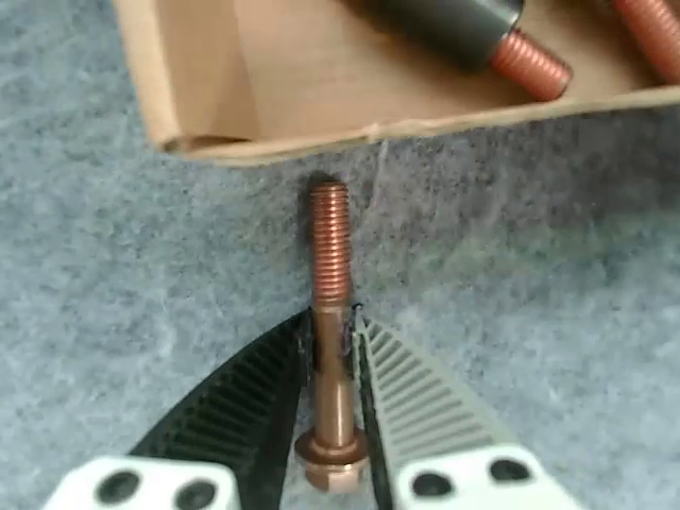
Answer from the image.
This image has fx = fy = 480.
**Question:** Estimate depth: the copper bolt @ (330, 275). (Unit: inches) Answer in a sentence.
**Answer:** The copper bolt @ (330, 275) lies at roughly 4 inches from the camera.

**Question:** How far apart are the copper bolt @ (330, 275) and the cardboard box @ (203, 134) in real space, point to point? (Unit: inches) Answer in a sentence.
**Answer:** The copper bolt @ (330, 275) and the cardboard box @ (203, 134) sit about 2 inches from each other.

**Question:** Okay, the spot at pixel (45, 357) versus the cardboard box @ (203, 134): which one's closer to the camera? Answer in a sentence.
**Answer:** Depth-wise, of the spot at pixel (45, 357) and the cardboard box @ (203, 134), the nearer is the cardboard box @ (203, 134).

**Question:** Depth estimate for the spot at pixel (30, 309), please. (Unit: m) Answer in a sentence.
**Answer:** The spot at pixel (30, 309) is at a depth of 0.12 meters.

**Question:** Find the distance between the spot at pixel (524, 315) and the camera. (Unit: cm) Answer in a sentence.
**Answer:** In this image, the depth of the spot at pixel (524, 315) is roughly 12 centimeters.

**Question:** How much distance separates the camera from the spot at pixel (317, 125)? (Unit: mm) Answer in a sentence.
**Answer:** The spot at pixel (317, 125) lies at roughly 108 millimeters from the camera.

